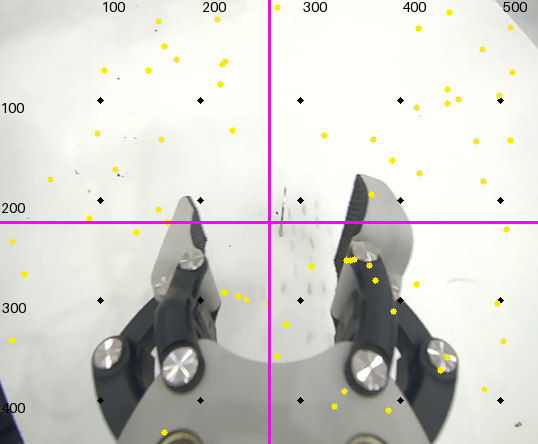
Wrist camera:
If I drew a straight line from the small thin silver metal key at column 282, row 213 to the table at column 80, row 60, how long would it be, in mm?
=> Approx. 213 mm
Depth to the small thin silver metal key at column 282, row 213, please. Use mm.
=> Approx. 178 mm
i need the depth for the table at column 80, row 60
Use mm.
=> Approx. 188 mm
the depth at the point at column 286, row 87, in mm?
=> Approx. 202 mm
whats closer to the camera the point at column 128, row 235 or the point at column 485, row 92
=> The point at column 128, row 235
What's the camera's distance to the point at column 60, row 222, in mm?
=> Approx. 161 mm
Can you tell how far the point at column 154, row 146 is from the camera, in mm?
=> Approx. 179 mm
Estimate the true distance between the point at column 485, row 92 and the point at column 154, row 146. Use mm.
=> Approx. 309 mm
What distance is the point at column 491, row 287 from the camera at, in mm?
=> Approx. 184 mm
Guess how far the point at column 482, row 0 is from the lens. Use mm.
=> Approx. 267 mm
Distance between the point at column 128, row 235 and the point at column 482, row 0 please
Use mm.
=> Approx. 470 mm
